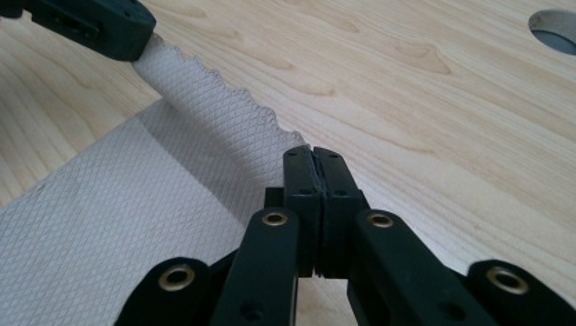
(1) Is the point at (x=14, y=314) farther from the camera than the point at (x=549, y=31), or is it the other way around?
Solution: the point at (x=549, y=31)
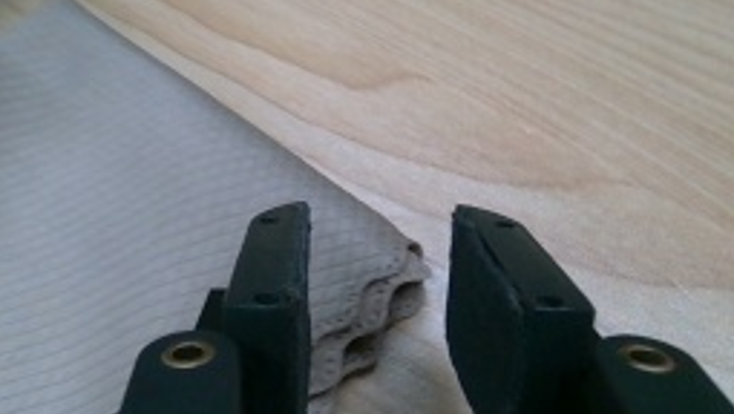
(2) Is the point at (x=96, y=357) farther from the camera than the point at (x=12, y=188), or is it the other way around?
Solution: the point at (x=12, y=188)
